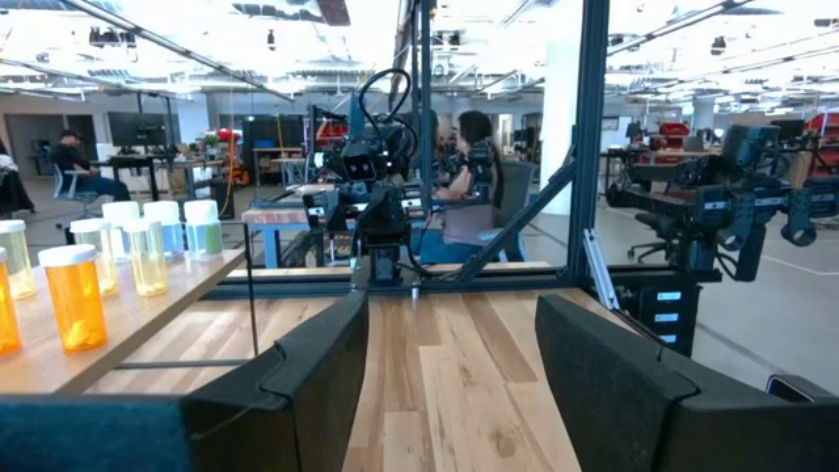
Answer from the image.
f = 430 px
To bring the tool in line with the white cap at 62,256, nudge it left.
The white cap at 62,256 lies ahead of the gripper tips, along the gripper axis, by 130 millimeters.
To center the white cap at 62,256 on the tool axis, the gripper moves 221 millimeters to the left and 38 millimeters down.
